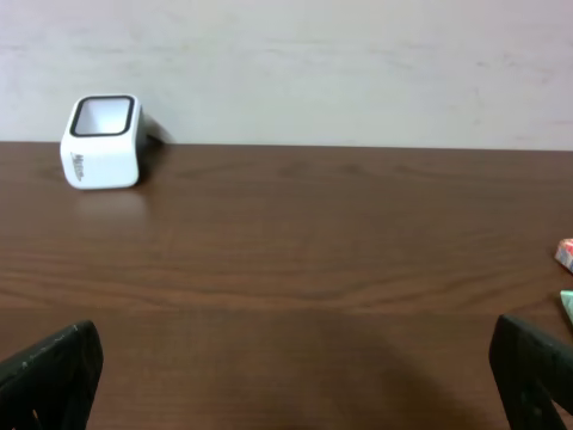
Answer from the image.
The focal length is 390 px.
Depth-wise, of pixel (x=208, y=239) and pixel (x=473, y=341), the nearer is pixel (x=473, y=341).
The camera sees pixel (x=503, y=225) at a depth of 433 mm.
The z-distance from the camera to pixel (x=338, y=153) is 589 mm.
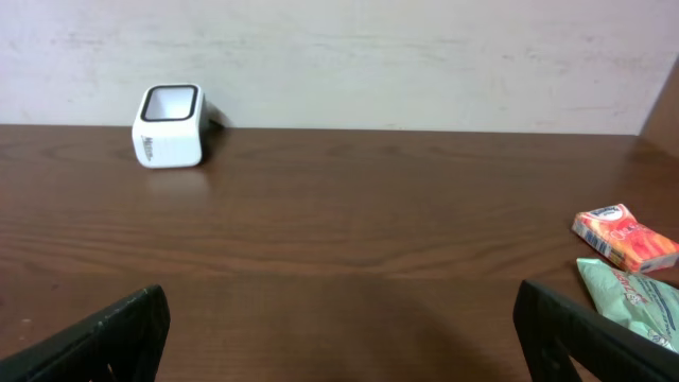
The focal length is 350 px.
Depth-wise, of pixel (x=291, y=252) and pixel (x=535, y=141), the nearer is pixel (x=291, y=252).
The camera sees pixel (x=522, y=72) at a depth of 556 mm.
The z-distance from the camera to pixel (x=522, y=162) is 516 mm.
